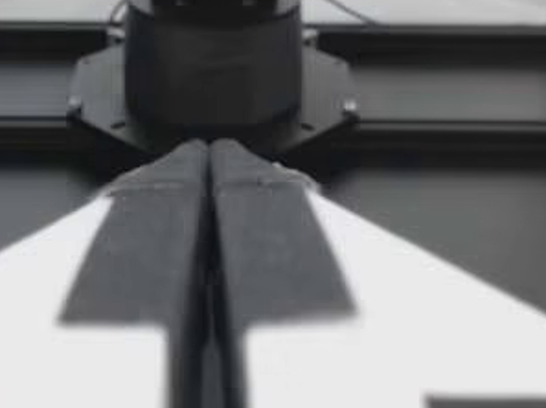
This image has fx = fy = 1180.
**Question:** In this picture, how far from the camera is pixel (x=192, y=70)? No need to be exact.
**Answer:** I'd say 66 centimeters.

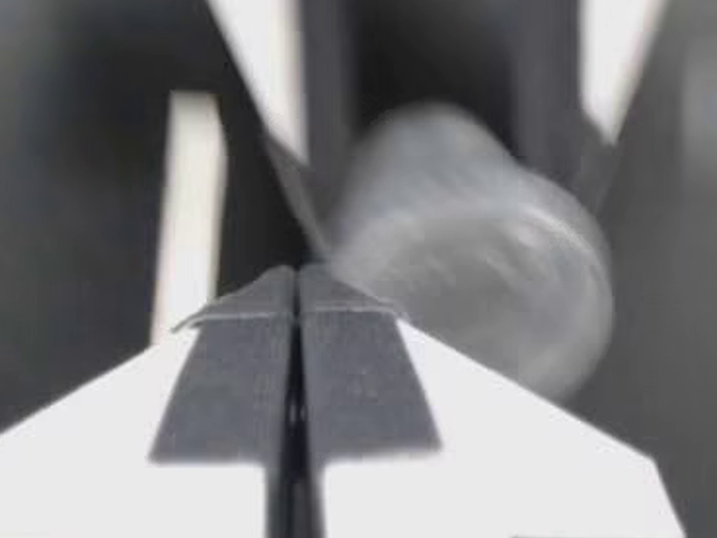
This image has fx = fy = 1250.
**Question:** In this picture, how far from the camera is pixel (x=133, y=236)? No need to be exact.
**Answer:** I'd say 23 centimeters.

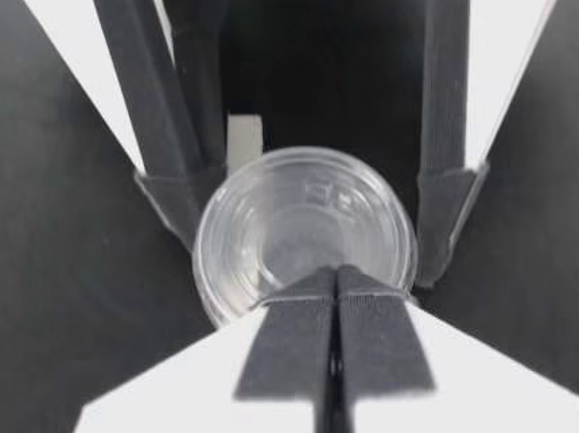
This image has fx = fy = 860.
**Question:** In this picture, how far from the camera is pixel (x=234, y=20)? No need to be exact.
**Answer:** I'd say 23 centimeters.

